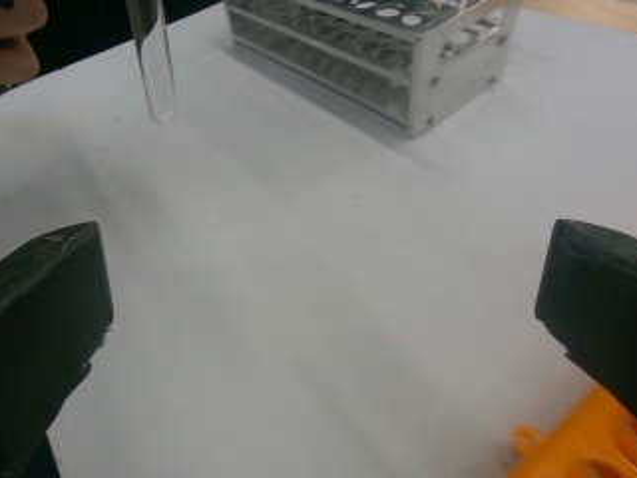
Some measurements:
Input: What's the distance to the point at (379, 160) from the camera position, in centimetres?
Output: Seen from the camera, the point at (379, 160) lies at a depth of 30.0 centimetres.
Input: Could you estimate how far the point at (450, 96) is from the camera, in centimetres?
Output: The point at (450, 96) is at a depth of 30.9 centimetres.
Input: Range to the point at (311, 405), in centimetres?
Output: Looking through the camera, the point at (311, 405) is about 19.5 centimetres away.
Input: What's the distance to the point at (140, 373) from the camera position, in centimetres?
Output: The point at (140, 373) has a depth from the camera of 21.3 centimetres.
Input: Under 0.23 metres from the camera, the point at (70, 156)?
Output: no
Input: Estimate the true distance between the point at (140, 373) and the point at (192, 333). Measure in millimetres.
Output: The distance of the point at (140, 373) from the point at (192, 333) is about 32 millimetres.
